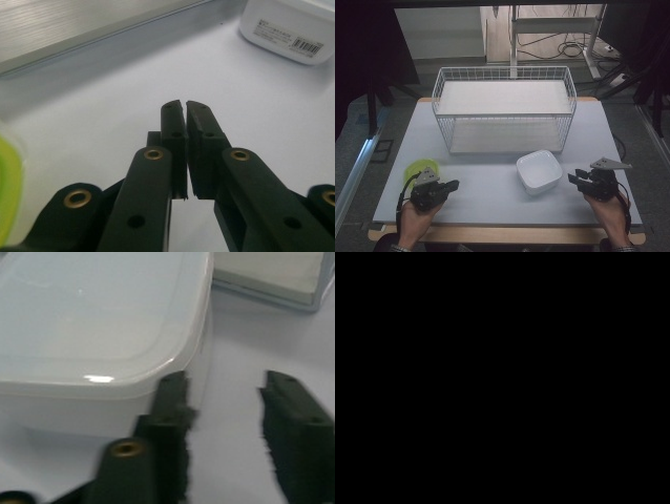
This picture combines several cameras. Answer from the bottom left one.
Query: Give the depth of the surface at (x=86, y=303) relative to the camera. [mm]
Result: Roughly 160 mm.
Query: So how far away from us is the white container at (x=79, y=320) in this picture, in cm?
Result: 15.4 cm, roughly.
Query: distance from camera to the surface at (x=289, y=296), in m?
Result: Depth: 0.207 m.
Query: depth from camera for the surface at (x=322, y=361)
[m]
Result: Around 0.184 m.
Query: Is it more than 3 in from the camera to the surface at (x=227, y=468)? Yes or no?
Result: Yes.
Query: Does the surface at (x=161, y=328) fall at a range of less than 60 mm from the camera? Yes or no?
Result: No.
